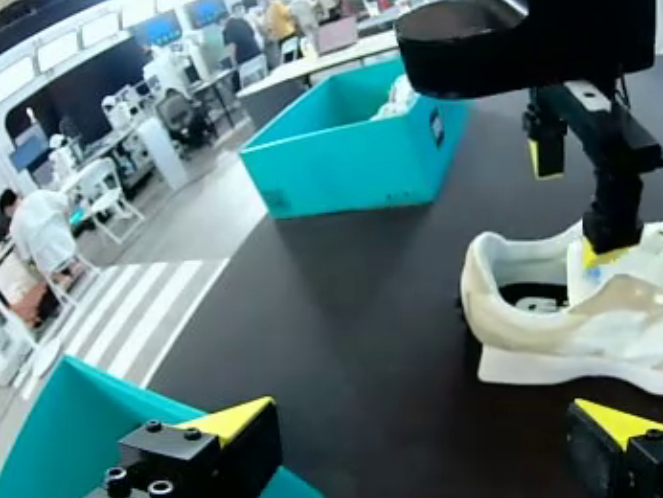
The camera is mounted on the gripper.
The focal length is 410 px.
> Pick the farther one: the surface at [158, 154] or the surface at [365, 182]. Tell me briefly.
The surface at [158, 154] is farther.
> At what distance from the camera does the surface at [234, 236] appear (feet)? Roughly is fine. Tell me briefly.
The depth is 9 ft.
> What is the true 3D distance from the surface at [376, 437] to the surface at [234, 236] (feet)? Roughly is fine. Tell me briefly.
It comes to 8 ft.
